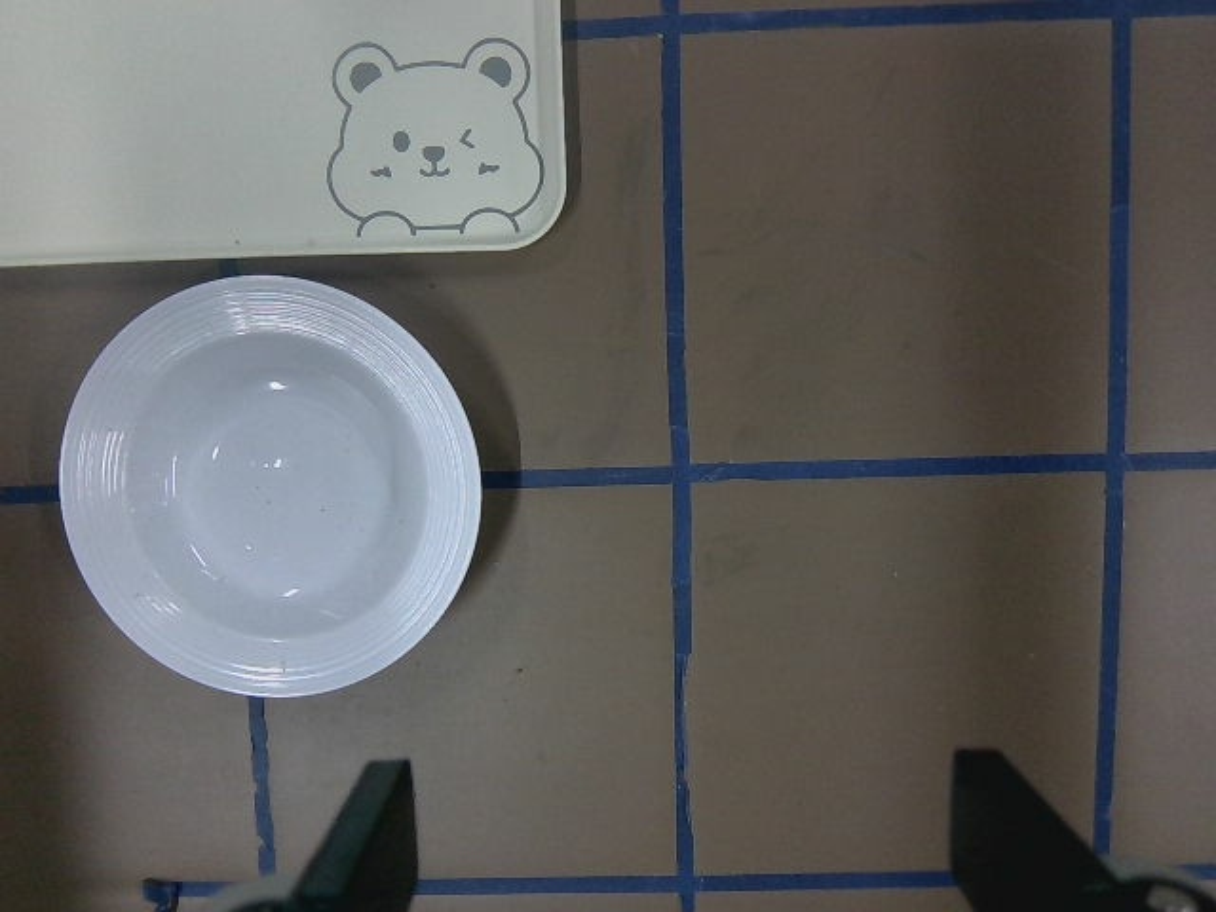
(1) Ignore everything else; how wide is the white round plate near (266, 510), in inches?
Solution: around 8.7 inches
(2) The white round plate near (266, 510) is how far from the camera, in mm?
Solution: around 488 millimetres
